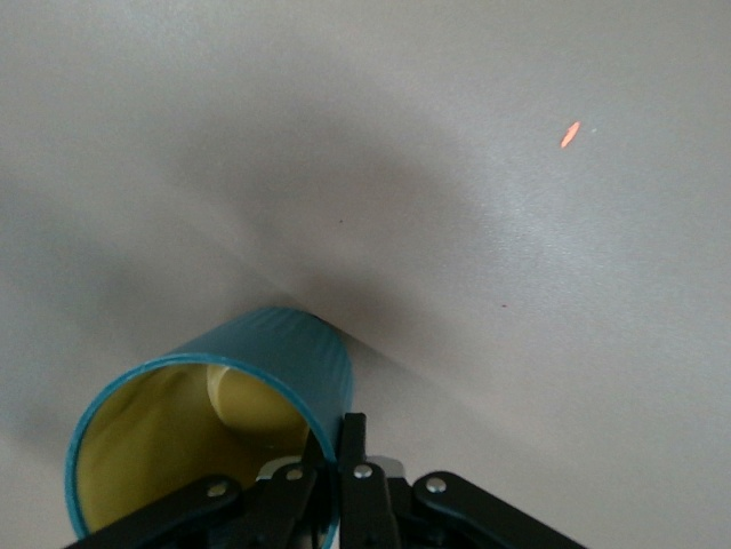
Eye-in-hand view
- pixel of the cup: <218, 429>
